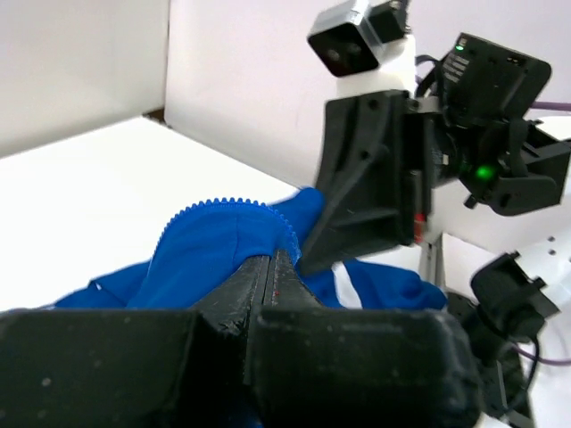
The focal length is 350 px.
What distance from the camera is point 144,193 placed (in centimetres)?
60.9

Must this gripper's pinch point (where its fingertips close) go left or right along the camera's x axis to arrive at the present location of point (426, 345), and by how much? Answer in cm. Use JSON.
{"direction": "right", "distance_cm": 1.9}

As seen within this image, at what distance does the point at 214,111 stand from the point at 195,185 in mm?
273

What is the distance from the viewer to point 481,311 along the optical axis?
46.3 cm

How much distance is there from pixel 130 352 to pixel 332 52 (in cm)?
25.1

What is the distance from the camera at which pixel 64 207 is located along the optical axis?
52.9cm

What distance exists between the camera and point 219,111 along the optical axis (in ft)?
2.780

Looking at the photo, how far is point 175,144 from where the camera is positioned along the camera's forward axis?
780 mm

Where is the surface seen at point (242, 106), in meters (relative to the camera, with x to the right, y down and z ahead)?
(-0.101, -0.259, 0.817)

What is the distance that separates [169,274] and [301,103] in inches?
26.76

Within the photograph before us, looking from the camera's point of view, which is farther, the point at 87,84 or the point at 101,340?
the point at 87,84

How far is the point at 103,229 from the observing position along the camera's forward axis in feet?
1.688

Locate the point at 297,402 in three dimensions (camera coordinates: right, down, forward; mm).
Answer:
(1, 16, 30)

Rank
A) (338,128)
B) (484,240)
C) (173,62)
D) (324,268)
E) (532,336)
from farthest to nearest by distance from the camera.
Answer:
(173,62) → (484,240) → (532,336) → (338,128) → (324,268)

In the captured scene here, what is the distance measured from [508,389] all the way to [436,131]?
39.5 cm

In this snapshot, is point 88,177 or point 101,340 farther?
point 88,177

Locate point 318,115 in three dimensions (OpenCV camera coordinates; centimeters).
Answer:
(7.2, -21.9, 75.1)

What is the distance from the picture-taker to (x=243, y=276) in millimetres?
108

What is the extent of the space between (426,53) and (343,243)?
545mm

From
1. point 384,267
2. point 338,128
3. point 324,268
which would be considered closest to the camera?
point 324,268

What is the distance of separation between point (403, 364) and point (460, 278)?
679mm

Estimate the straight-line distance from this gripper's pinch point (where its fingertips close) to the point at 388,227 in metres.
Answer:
0.117

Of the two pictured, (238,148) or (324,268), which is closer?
(324,268)

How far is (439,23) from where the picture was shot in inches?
23.11

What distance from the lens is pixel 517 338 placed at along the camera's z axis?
423 mm

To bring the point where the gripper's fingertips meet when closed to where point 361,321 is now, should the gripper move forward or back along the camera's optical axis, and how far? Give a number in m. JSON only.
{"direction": "back", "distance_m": 0.116}

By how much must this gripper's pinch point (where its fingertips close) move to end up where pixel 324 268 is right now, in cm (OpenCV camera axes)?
(2.9, 1.4, 6.1)
